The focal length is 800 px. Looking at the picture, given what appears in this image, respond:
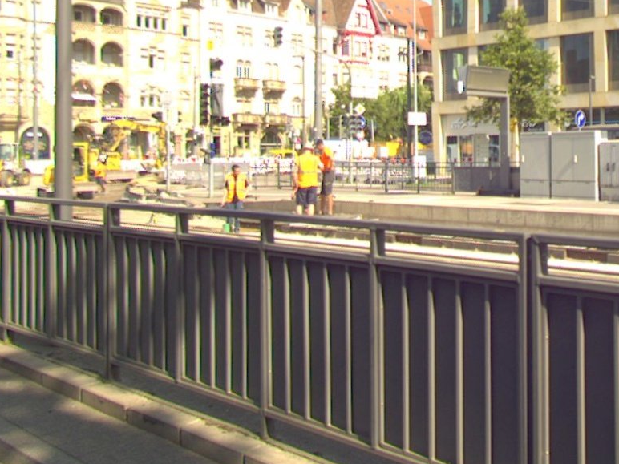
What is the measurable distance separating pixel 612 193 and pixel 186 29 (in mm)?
68452

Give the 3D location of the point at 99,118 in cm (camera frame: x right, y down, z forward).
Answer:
(-1803, -988, 7411)

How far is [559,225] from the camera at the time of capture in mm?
14659

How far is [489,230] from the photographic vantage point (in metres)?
15.9

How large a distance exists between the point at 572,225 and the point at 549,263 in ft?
10.5

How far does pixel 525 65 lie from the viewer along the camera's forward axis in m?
33.6

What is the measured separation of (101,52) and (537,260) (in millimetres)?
69768

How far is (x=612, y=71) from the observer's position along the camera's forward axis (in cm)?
3692

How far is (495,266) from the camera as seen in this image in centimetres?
1074

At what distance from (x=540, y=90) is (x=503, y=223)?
63.7 feet

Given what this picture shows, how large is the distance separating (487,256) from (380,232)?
3852mm

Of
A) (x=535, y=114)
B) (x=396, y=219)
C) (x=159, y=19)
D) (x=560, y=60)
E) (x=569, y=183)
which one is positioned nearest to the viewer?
(x=396, y=219)

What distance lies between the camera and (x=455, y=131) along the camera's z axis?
150ft

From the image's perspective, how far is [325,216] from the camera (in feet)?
60.5

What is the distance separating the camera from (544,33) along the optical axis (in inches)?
1565

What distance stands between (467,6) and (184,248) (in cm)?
3728

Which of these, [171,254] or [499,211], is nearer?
[171,254]

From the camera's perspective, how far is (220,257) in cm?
912

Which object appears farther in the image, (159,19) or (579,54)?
(159,19)

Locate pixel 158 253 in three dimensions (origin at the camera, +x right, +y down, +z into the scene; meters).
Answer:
(-1.68, 0.22, 9.82)

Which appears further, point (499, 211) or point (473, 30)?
point (473, 30)

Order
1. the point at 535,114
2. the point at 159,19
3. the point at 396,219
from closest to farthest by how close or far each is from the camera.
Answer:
the point at 396,219 → the point at 535,114 → the point at 159,19

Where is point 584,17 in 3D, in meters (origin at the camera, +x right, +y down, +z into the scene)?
(13.84, -10.48, 38.08)
